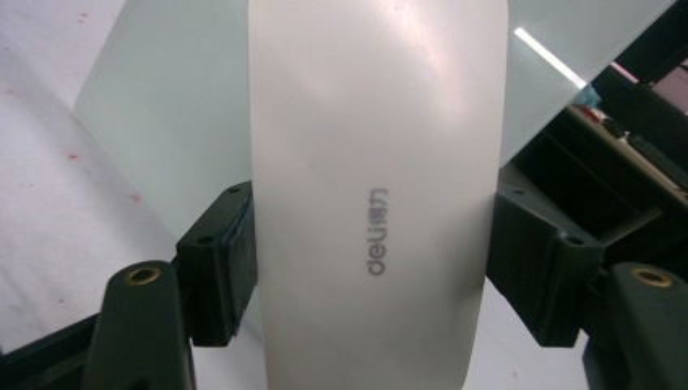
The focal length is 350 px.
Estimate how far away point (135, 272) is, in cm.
6.7
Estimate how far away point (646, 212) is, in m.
1.240
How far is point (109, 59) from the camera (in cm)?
21.1
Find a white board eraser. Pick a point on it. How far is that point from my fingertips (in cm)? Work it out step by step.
Where the fingertips would meet: pixel (371, 215), depth ≈ 11.2 cm
White board eraser: pixel (375, 73), depth ≈ 8.2 cm
Forward = object depth − fingertip depth = 8.2 − 11.2 = -3.0 cm
Right of the fingertips ≈ -0.1 cm
Down from the fingertips ≈ -3.5 cm
Distance = √(forward² + right² + down²) = √((-3.0)² + (-0.1)² + (-3.5)²) = 4.6 cm
